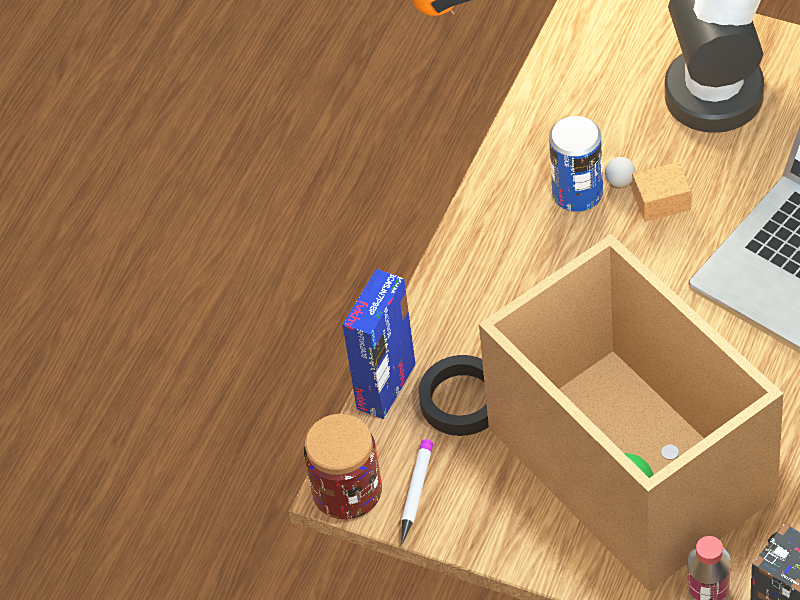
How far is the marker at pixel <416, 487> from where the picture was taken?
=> 10.7 feet
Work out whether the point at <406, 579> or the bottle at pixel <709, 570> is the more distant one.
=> the point at <406, 579>
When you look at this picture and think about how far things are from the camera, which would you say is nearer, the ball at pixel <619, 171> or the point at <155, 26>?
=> the ball at pixel <619, 171>
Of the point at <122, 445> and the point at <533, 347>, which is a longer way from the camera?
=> the point at <122, 445>
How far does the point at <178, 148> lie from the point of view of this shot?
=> 15.2 feet
